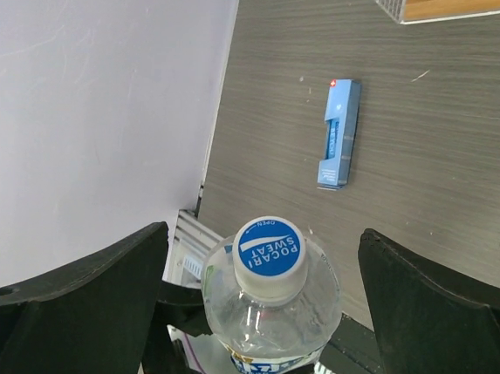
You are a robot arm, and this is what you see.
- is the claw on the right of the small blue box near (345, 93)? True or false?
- false
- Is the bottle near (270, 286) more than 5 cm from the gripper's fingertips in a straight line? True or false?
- false
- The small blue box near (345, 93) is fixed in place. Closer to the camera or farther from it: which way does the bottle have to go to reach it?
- farther
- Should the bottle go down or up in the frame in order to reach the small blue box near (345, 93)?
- up
